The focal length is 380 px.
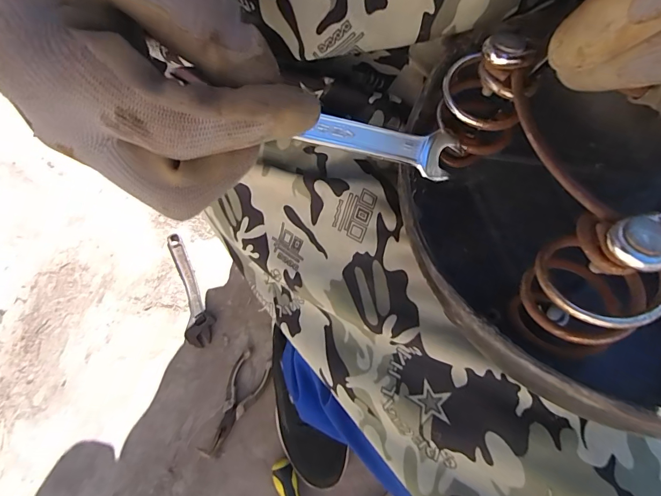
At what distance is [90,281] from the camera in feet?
2.076

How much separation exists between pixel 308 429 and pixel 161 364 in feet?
0.844

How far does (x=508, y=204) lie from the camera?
20.2cm

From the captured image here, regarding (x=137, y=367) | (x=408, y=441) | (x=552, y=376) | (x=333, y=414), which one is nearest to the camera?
(x=552, y=376)

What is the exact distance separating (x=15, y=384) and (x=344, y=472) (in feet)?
1.716

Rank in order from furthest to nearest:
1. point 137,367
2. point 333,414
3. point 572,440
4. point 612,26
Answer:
point 137,367
point 333,414
point 572,440
point 612,26

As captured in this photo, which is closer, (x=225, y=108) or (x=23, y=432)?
(x=225, y=108)

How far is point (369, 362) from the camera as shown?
218 mm

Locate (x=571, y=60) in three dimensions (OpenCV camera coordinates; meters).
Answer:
(0.078, -0.060, 0.123)

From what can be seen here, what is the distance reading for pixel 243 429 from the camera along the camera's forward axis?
1.914ft

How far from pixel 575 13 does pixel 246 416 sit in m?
0.611

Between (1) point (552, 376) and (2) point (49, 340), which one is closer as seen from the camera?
(1) point (552, 376)

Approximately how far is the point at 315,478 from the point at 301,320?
0.403 m

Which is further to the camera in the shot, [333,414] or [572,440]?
[333,414]

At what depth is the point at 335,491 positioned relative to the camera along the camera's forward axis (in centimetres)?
55.6

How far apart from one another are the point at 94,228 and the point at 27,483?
1.289 feet

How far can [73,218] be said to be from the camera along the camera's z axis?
26.15 inches

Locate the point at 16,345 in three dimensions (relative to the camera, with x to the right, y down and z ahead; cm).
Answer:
(-49.8, 15.5, 60.5)

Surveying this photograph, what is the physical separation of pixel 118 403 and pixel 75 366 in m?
0.092

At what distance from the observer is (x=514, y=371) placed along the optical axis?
154 millimetres

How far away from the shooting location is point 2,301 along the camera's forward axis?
0.622 metres

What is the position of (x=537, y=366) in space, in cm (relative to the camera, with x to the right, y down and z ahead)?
(7.7, 4.4, 14.1)

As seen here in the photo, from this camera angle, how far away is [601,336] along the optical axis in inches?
5.36
